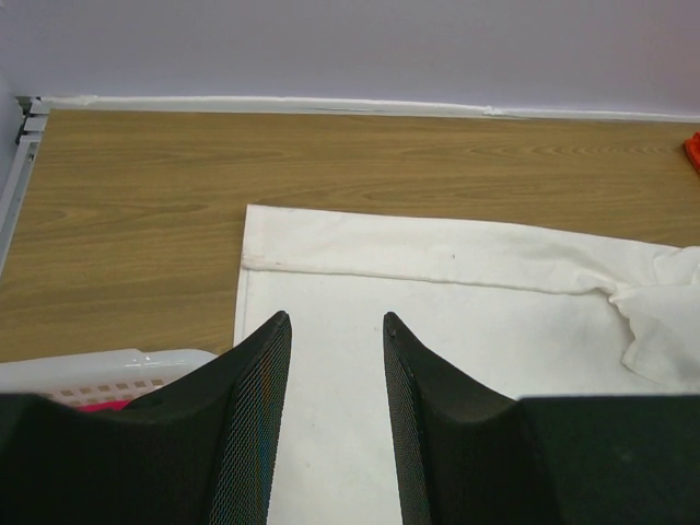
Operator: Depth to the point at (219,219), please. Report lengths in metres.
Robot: It's about 0.45 metres away.
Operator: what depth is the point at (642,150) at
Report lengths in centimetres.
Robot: It's roughly 63 centimetres from the lens.
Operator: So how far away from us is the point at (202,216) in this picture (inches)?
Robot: The point at (202,216) sits about 18 inches away.
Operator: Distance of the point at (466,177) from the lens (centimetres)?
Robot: About 54 centimetres.
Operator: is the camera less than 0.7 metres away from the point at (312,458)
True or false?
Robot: true
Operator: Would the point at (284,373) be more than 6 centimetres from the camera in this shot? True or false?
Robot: true
